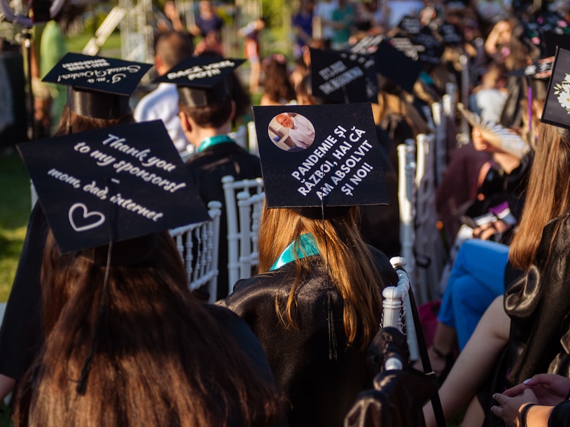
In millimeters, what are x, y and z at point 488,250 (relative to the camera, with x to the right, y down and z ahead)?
(1002, 180, 3638)

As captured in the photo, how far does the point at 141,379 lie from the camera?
153 centimetres

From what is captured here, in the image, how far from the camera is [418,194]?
16.6ft

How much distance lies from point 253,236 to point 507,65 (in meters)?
5.90

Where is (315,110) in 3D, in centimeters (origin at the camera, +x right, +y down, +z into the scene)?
(9, -31, 223)

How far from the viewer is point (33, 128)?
4019 mm

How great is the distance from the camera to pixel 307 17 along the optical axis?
1825cm

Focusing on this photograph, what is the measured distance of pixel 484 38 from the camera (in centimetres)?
1574

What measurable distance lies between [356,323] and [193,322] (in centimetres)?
65

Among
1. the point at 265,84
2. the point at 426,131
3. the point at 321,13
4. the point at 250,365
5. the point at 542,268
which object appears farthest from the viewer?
the point at 321,13

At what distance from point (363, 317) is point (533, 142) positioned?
245 cm

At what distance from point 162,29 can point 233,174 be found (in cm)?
1371

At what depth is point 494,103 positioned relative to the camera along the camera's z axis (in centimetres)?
773

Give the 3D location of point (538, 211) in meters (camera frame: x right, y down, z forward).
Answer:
(0.91, -0.01, 2.66)

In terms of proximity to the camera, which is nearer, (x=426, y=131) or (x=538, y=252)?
(x=538, y=252)

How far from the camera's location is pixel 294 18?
18405mm

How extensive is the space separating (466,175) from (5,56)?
9.44 metres

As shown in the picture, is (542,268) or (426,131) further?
(426,131)

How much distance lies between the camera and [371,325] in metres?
2.14

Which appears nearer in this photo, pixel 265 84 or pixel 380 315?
pixel 380 315

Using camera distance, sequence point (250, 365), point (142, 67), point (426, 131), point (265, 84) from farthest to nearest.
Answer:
point (265, 84) > point (426, 131) > point (142, 67) > point (250, 365)

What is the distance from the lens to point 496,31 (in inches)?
448

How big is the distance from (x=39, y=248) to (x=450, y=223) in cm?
403
